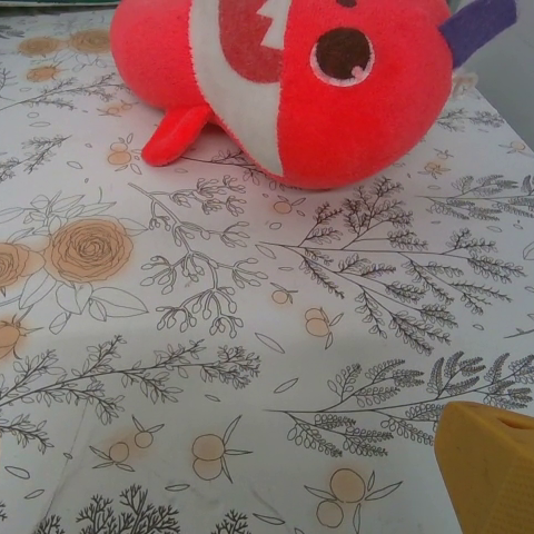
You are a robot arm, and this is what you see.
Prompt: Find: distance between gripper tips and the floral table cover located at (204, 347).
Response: 8.1 cm

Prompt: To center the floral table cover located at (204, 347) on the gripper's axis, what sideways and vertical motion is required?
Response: 0.4 cm left, 3.4 cm down

